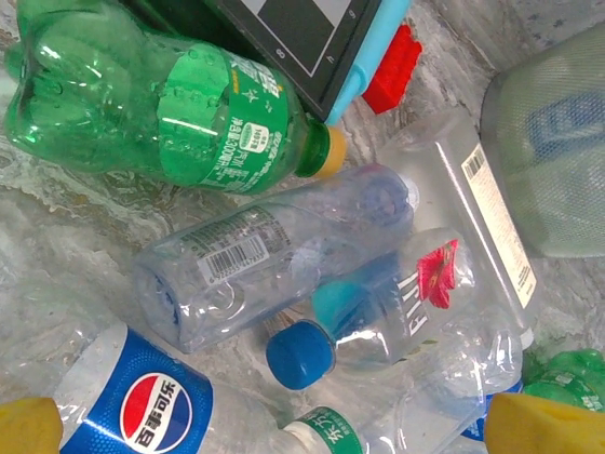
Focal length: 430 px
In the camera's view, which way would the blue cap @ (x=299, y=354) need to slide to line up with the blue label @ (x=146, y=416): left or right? left
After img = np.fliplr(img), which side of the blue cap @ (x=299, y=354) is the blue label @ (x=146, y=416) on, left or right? right
